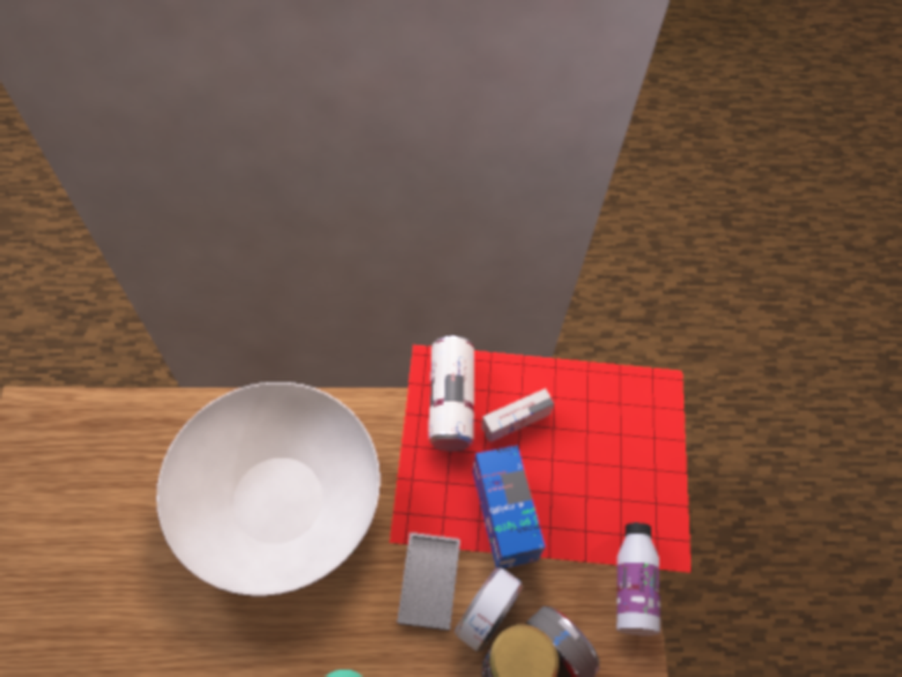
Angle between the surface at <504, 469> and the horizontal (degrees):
0
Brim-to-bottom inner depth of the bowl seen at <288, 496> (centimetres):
6.7
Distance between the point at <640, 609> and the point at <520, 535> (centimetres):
15.0
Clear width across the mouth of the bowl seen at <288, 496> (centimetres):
24.0
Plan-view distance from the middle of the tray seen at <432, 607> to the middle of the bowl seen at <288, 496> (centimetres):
20.2
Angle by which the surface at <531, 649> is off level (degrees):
0
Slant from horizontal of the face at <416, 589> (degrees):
1
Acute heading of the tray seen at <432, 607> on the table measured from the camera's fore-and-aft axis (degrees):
2
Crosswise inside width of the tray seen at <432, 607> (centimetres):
5.2
